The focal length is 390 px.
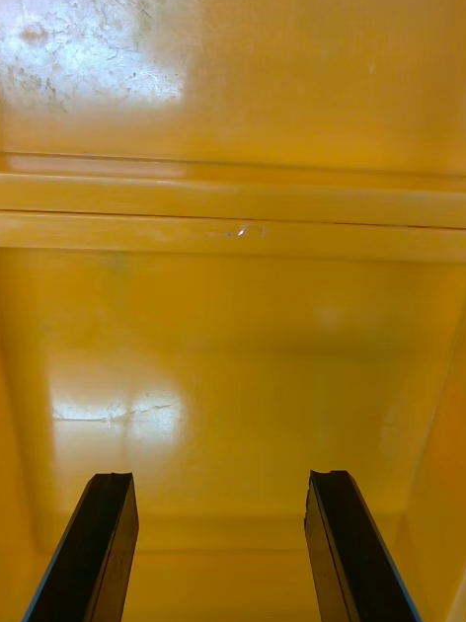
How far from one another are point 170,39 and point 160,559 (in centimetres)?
36.6

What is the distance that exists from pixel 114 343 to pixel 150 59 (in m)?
0.163

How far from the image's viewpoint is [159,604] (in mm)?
300

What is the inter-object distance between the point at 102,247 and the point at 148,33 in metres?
0.114

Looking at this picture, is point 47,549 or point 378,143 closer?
point 378,143

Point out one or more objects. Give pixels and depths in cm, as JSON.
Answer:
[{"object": "yellow bin", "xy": [235, 341], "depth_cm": 25.3}]

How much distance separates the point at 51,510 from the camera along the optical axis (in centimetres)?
30.3

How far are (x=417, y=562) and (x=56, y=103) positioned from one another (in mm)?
401

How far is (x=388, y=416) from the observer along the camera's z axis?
284 mm

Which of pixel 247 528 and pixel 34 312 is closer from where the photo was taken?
pixel 34 312

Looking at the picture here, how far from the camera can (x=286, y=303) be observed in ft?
0.804

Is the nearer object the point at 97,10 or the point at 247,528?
the point at 97,10

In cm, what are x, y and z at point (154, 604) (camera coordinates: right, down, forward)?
(-6.1, 22.6, 30.0)

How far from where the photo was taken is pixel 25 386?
25.9cm

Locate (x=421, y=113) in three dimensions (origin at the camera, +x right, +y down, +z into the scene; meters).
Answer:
(0.102, -0.107, 0.208)

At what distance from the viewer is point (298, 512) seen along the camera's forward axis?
0.316 meters

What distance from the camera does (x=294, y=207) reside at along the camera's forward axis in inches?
6.25

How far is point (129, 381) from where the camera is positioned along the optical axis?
26.1 centimetres
